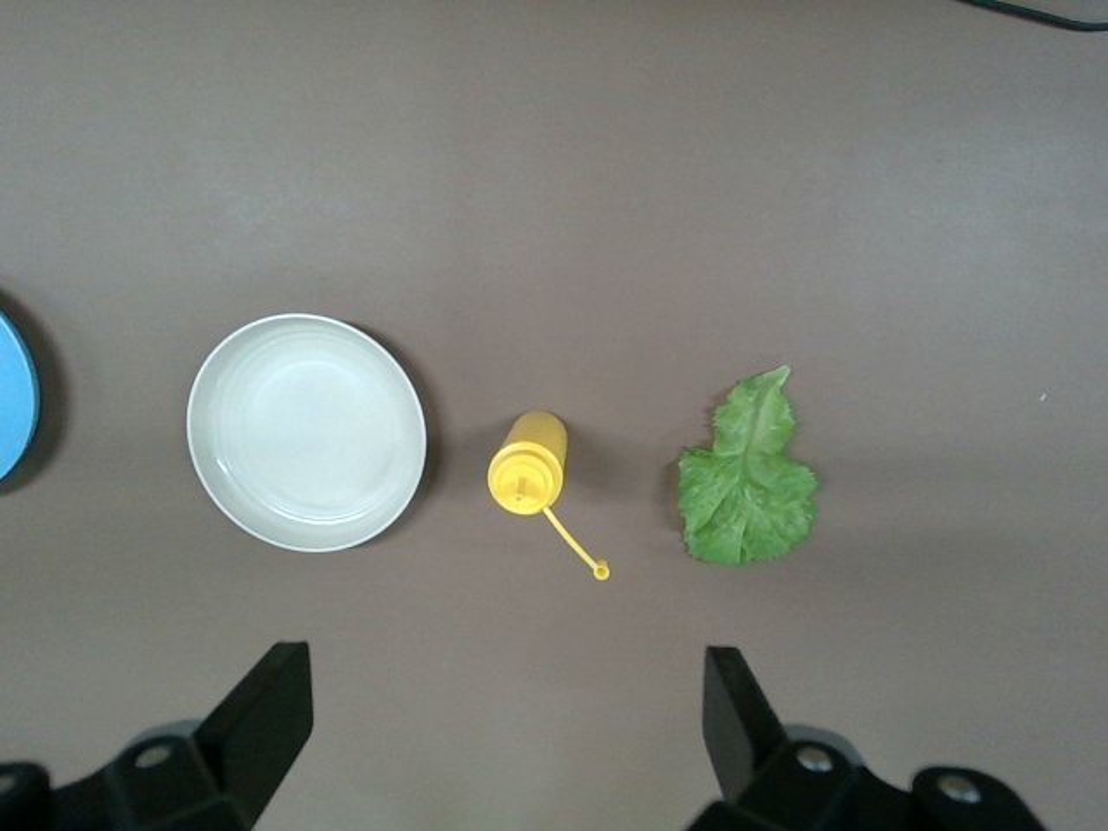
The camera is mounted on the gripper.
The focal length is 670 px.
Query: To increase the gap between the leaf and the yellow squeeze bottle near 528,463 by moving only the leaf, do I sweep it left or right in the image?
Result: right
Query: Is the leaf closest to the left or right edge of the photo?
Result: right
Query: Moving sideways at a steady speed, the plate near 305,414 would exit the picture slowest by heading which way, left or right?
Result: right
